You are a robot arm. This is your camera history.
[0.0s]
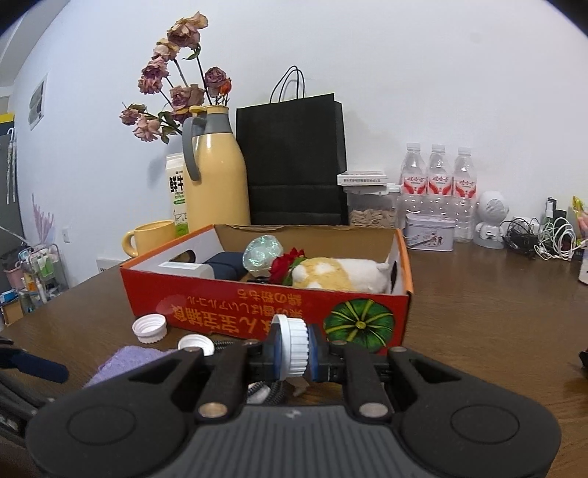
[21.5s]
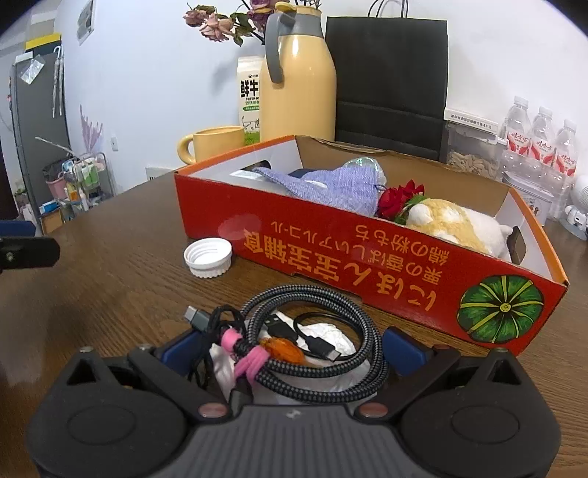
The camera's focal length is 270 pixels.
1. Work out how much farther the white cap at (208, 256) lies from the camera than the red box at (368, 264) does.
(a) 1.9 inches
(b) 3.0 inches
a
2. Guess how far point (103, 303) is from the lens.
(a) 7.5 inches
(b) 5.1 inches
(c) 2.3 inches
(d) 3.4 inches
a
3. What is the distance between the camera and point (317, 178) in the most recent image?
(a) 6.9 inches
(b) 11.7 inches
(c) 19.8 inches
b
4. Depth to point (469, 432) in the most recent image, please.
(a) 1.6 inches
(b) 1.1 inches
a
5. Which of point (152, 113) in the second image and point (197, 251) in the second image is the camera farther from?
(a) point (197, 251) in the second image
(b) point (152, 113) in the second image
b
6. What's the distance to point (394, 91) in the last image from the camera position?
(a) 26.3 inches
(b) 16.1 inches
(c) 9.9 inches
b
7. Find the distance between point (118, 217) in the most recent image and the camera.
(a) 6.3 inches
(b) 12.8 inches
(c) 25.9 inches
b
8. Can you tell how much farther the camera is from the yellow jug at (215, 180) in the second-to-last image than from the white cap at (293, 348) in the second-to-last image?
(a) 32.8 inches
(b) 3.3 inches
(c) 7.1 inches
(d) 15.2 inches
d
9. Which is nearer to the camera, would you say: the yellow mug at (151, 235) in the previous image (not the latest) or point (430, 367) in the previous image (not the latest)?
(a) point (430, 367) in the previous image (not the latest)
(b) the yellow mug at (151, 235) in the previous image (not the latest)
a
